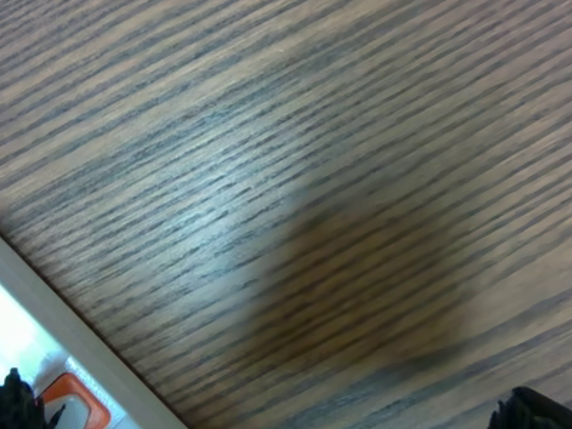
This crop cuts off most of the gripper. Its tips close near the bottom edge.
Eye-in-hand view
In the gripper frame, what is the left/right and up/down move toward the red switch at pixel column 66, row 415?
[A] 0.047m to the right, 0.006m down
[B] 0.047m to the left, 0.006m down
[B]
